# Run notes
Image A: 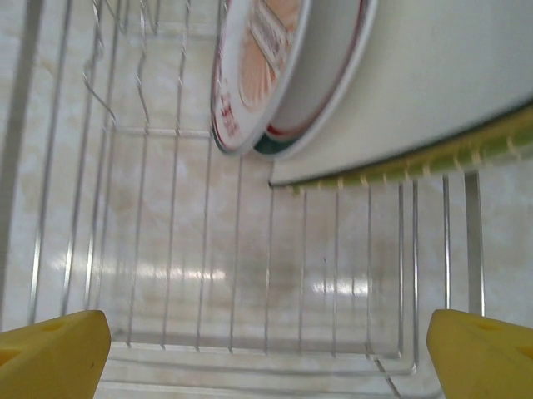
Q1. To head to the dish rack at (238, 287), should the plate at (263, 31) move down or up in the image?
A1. down

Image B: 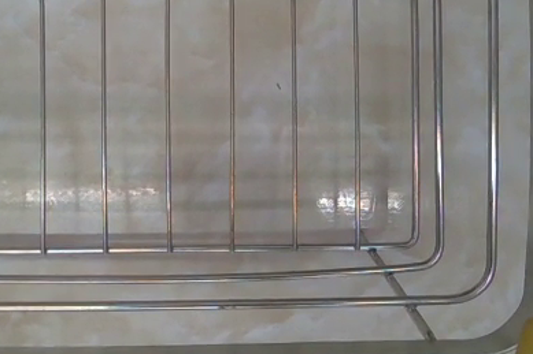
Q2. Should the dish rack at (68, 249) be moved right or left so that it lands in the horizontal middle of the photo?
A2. right

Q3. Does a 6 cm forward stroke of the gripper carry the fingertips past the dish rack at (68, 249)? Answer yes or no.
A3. no

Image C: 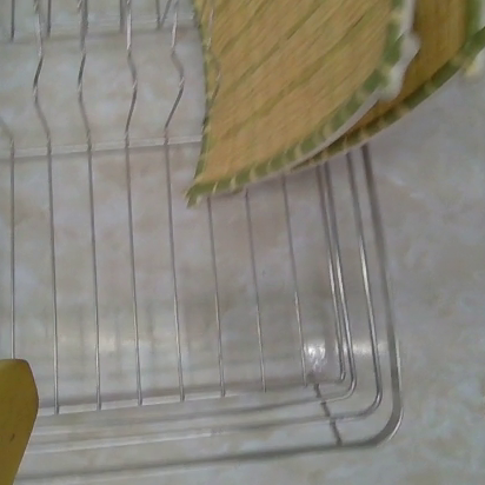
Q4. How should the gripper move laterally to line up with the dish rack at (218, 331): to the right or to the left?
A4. left

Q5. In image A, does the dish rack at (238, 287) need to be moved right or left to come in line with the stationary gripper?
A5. right

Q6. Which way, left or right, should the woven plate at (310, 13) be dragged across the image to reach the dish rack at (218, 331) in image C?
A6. left

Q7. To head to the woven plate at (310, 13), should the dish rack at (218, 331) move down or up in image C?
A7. up

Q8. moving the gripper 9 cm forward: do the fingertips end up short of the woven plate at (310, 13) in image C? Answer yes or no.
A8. yes

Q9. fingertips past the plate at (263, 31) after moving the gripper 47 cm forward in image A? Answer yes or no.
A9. yes

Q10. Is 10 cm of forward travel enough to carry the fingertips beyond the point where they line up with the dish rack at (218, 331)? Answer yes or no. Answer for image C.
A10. no

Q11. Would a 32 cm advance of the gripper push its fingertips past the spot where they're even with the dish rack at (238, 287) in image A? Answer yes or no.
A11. yes

